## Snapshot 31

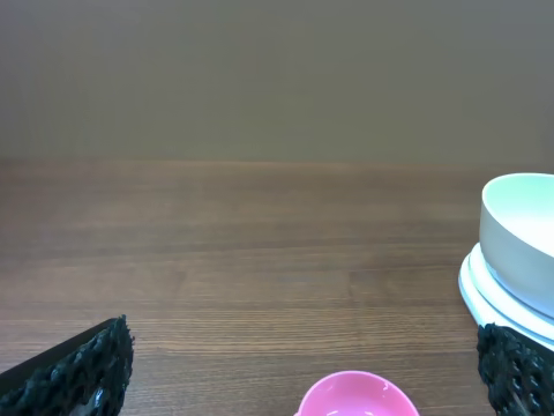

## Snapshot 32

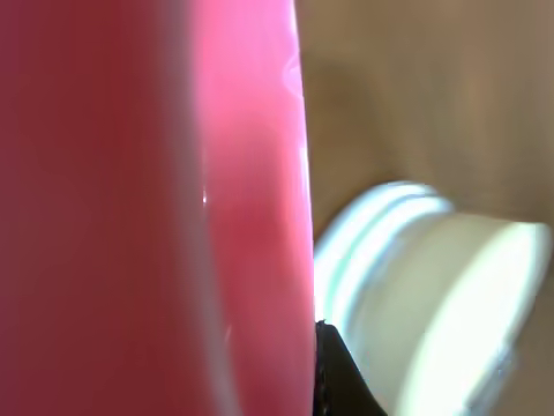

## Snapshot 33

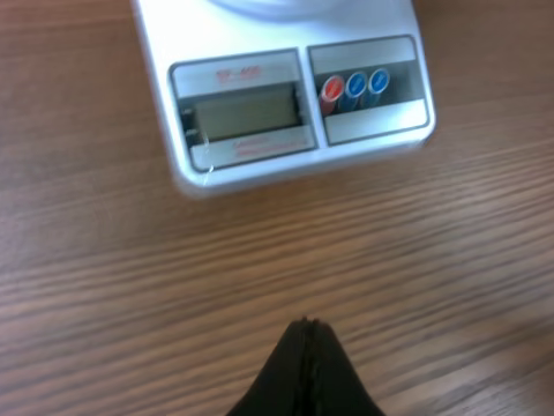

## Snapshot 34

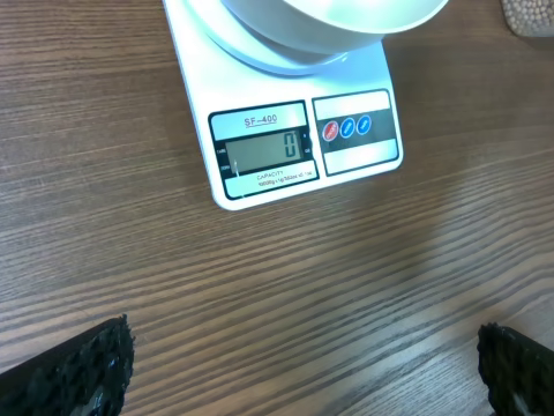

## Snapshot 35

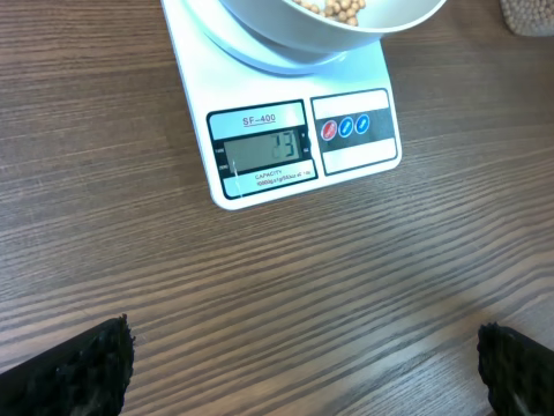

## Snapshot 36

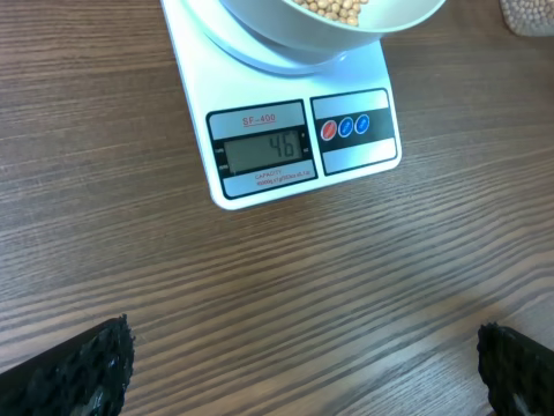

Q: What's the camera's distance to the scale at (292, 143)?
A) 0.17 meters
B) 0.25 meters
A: B)
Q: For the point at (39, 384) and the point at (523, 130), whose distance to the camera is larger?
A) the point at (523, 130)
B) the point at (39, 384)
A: A)
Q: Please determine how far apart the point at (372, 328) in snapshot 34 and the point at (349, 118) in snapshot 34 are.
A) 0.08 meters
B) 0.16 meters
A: B)
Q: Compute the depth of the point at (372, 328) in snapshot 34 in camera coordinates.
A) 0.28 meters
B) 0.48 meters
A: A)
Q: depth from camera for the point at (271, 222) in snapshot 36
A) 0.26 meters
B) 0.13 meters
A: A)
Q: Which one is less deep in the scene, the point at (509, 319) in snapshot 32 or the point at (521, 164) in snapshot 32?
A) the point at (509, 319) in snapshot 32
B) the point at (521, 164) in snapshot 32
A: A)
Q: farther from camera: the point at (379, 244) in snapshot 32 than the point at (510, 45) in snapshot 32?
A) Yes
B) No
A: B)
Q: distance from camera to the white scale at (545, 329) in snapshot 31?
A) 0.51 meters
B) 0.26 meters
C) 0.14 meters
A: B)
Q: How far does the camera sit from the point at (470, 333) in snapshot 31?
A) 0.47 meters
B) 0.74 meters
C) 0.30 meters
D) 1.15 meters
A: C)
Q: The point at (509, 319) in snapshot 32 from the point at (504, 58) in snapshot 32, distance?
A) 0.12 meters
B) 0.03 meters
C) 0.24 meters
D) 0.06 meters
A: C)
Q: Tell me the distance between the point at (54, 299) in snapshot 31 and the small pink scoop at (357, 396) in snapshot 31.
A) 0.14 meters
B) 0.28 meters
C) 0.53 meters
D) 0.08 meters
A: B)
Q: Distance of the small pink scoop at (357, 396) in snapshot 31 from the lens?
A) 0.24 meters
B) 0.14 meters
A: A)
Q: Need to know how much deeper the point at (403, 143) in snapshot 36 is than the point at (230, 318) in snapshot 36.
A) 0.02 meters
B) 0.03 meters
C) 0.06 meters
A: C)
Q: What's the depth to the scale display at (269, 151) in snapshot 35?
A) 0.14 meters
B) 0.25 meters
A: B)
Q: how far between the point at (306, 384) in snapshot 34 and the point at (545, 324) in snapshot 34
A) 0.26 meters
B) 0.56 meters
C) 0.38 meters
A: A)
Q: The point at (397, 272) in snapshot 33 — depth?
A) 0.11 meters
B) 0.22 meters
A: B)
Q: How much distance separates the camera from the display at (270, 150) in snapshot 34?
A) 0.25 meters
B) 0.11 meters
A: A)
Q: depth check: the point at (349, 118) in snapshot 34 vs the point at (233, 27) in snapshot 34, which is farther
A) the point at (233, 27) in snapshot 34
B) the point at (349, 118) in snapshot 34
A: B)
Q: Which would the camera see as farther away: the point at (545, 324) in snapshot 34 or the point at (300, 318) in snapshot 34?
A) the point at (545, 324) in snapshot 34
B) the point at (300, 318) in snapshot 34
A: A)
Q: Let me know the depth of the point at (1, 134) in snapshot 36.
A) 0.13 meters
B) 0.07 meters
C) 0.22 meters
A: C)
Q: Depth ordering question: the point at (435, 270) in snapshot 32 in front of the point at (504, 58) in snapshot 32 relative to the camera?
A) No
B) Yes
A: B)
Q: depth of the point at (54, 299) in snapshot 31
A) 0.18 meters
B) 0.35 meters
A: B)
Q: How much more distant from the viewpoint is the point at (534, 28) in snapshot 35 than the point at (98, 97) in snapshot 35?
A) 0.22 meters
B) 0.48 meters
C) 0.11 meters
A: C)
